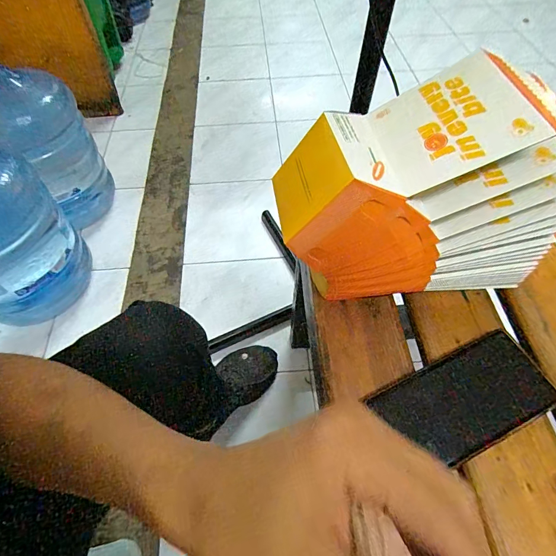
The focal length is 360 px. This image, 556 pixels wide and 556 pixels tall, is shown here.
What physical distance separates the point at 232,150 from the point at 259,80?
45.8cm

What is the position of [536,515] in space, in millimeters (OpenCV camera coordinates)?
(204, 186, 317)

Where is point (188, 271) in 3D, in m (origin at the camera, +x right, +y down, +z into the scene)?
(-0.238, -0.020, 0.959)

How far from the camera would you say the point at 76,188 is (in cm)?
90.7

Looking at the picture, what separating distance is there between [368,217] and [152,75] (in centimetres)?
155.4

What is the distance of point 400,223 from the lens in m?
0.298

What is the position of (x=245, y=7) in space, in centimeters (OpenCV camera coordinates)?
(-17.8, -150.5, 186.4)

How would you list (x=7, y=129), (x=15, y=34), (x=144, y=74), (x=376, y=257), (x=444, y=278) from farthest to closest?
(x=144, y=74) > (x=15, y=34) > (x=7, y=129) > (x=444, y=278) > (x=376, y=257)

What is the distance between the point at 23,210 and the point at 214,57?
1284 mm

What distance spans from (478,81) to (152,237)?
904 millimetres

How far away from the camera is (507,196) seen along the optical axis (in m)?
0.305

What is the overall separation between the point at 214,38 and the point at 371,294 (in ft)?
6.210

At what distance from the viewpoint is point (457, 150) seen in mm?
279

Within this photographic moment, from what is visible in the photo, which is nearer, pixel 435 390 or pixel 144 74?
pixel 435 390

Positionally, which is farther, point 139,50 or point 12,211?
point 139,50

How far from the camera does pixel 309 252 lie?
32.5cm

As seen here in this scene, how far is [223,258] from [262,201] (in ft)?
0.771

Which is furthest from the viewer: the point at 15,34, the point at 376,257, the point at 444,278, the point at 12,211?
the point at 15,34

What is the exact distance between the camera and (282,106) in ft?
5.243

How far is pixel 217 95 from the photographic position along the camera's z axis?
1438mm

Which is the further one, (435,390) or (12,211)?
(12,211)

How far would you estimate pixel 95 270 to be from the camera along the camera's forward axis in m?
0.954

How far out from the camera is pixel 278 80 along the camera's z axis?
156.2 centimetres
